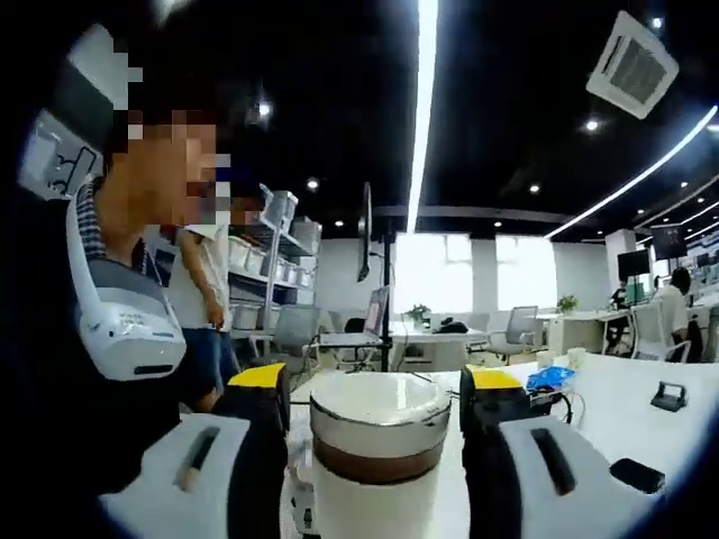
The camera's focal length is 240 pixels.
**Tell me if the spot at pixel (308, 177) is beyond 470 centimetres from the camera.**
no

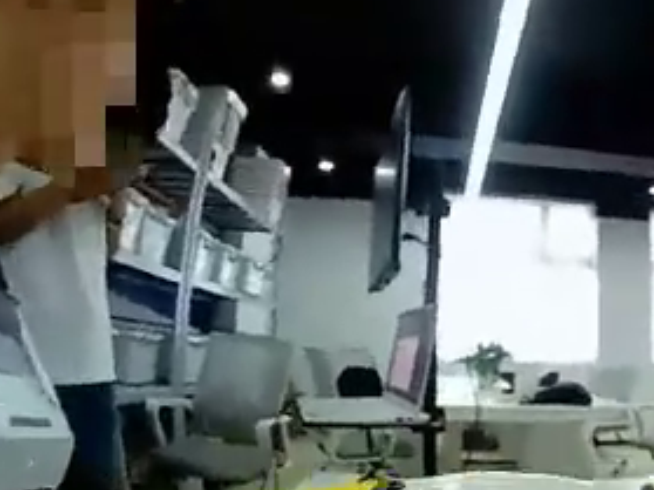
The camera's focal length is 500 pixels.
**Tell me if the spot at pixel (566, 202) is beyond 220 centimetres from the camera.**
yes

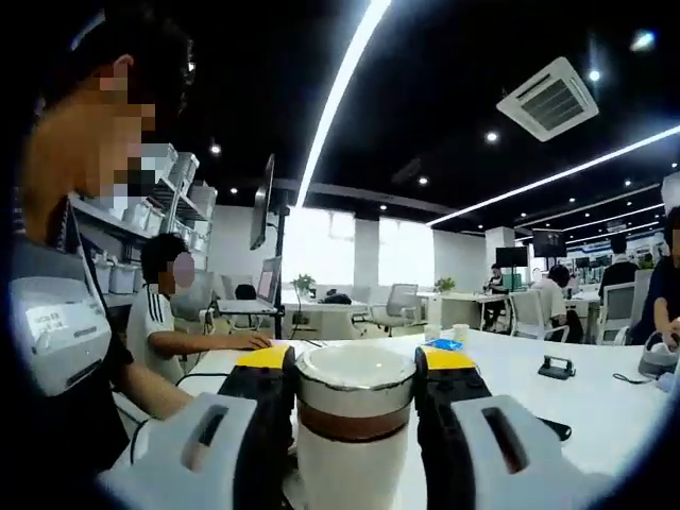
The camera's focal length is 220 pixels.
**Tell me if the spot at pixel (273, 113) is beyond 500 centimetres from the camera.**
no

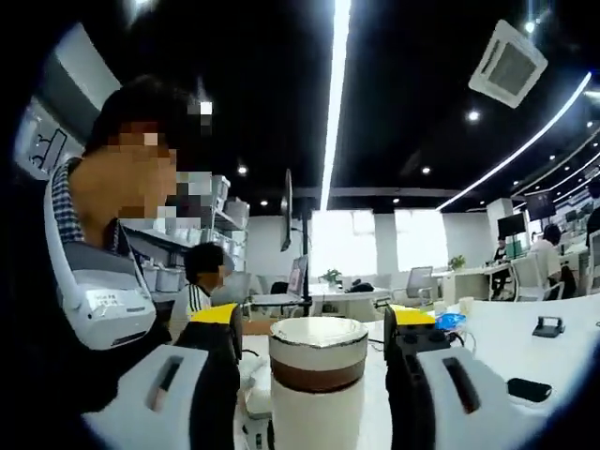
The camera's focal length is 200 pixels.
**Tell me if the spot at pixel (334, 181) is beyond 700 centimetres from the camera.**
no

